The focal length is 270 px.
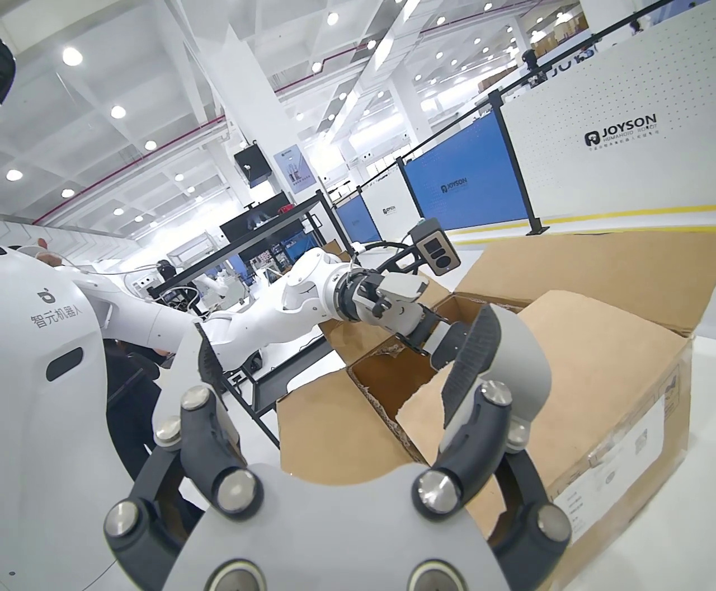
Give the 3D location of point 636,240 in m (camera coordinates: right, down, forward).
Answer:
(0.320, -0.065, 0.280)

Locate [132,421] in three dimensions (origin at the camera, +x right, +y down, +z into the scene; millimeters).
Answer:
(-656, 372, 811)

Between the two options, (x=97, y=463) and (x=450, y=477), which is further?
(x=97, y=463)

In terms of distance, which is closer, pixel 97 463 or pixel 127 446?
pixel 97 463

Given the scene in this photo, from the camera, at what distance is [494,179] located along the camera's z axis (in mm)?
2222

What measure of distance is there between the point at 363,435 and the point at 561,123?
2.33 metres

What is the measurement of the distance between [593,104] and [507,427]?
232.7 cm

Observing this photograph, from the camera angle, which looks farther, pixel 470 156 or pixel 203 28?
pixel 203 28

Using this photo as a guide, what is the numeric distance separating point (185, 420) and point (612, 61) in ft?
7.68

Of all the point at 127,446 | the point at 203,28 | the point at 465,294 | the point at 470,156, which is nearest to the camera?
the point at 465,294

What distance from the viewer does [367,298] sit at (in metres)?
0.29

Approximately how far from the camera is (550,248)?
0.37 meters

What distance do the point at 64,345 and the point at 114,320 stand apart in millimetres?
149

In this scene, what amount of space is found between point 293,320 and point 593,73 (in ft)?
7.29

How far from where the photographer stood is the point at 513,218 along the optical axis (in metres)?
2.31

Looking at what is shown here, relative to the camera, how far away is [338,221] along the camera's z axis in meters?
1.16

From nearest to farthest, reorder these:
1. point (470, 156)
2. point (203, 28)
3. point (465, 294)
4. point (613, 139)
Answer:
point (465, 294), point (613, 139), point (470, 156), point (203, 28)

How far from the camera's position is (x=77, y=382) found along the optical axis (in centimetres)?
32.5

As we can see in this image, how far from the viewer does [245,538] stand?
0.05 m

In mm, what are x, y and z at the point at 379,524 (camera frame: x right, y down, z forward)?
(6, 46, 55)

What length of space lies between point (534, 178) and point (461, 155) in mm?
636

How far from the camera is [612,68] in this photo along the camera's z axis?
1299mm

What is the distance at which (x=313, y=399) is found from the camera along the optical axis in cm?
37.5
